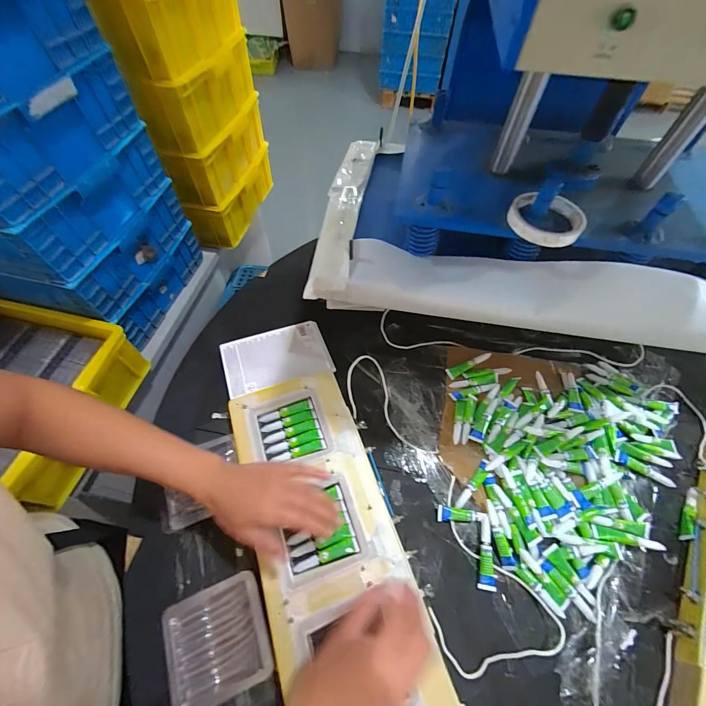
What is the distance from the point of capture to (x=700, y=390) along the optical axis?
0.56 m

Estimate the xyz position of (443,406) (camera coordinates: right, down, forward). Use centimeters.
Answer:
(14.9, 8.8, 54.0)

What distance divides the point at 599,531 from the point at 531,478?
104 mm

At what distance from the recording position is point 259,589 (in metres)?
0.40

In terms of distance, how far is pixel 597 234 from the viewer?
432 mm

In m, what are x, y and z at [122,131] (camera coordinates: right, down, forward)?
(-0.444, -0.427, 0.633)

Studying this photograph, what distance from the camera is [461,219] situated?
437 millimetres

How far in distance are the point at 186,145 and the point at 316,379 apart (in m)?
0.66

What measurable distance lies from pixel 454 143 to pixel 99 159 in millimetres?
626

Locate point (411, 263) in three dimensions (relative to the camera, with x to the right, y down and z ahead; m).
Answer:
(0.086, -0.131, 0.480)

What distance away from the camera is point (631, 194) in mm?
471

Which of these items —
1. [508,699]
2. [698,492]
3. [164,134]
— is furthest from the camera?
[164,134]

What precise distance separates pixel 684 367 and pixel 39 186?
3.672 ft

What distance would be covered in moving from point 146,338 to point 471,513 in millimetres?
803

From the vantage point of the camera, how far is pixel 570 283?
431mm

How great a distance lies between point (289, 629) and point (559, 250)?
0.57 meters

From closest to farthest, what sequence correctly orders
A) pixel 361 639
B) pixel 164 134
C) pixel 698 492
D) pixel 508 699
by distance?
pixel 361 639, pixel 508 699, pixel 698 492, pixel 164 134

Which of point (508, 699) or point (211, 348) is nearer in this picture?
point (508, 699)

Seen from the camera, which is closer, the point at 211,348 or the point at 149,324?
the point at 211,348

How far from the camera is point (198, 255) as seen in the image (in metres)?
0.94

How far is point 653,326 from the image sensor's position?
42.5 cm

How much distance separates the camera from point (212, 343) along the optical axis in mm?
623
